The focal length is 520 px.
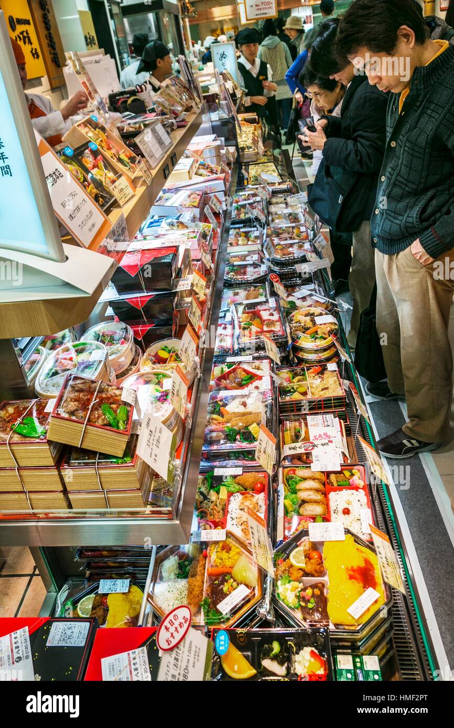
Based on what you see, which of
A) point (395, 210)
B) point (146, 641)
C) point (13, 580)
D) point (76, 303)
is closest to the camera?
point (76, 303)

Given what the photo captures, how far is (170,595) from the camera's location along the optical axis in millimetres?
1740

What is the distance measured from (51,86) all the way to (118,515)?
5436mm

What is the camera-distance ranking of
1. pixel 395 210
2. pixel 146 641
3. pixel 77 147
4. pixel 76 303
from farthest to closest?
pixel 395 210
pixel 77 147
pixel 146 641
pixel 76 303

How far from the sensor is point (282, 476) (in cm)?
215

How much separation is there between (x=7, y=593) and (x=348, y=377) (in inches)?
73.8

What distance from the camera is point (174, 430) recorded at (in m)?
1.61

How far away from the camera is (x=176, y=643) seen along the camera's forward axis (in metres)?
1.39

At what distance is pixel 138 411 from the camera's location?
54.3 inches

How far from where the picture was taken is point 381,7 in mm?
2121

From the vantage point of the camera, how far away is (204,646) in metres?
1.45

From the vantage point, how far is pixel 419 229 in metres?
2.44

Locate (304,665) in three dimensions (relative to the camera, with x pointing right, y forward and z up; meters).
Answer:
(0.22, 1.45, -0.84)

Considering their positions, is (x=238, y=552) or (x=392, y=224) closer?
(x=238, y=552)

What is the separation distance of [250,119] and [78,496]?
6.87 metres

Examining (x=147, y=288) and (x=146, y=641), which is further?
(x=147, y=288)

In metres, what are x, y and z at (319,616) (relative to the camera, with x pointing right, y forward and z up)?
(0.29, 1.62, -0.79)

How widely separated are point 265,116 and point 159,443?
27.8 feet

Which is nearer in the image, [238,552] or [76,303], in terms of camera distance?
[76,303]

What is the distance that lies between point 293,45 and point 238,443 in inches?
438

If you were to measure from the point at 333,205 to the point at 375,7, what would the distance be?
138 cm

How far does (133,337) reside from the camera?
2158 mm
